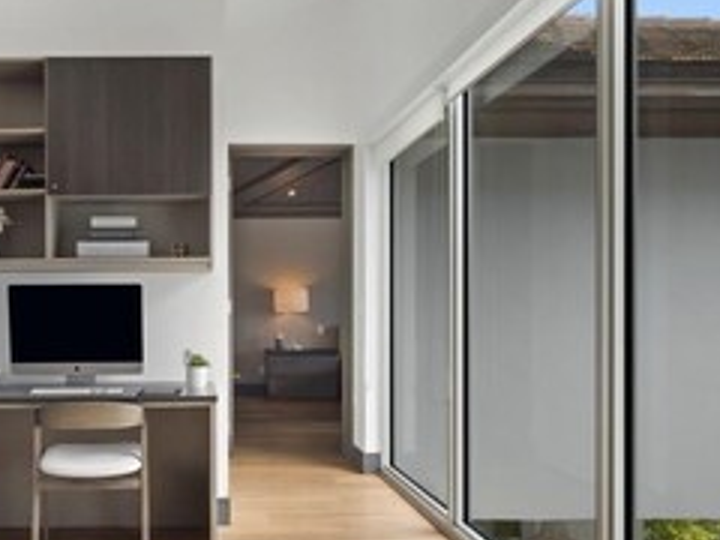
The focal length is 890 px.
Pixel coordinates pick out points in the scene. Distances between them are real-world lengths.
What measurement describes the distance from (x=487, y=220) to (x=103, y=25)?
2236 mm

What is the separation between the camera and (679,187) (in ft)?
9.58

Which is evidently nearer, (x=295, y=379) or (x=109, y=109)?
(x=109, y=109)

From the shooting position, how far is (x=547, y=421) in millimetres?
3836

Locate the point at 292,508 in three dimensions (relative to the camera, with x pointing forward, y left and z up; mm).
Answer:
(5448, 436, -1479)

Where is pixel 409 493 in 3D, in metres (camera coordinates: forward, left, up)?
(5.76, -0.28, -1.43)

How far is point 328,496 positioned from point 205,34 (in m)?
3.03

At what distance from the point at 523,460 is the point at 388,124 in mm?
2802

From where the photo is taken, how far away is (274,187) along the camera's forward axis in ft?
35.0

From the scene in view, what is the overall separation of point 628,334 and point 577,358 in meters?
0.41

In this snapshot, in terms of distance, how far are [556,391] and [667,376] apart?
837mm

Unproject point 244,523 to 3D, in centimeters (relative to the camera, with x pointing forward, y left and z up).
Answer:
(501, 68, -146)

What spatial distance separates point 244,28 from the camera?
22.1 feet

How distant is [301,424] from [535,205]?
18.7 feet

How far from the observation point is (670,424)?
290 centimetres

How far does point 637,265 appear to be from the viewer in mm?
3100

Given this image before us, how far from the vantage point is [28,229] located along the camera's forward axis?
4478mm

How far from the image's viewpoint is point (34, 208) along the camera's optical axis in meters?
4.48

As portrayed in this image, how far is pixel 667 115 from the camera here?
299cm

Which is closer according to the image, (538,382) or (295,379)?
(538,382)

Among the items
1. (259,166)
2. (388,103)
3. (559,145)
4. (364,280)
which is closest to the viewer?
(559,145)

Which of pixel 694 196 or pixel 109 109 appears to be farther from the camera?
pixel 109 109

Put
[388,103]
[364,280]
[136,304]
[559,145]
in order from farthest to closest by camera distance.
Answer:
[364,280], [388,103], [136,304], [559,145]
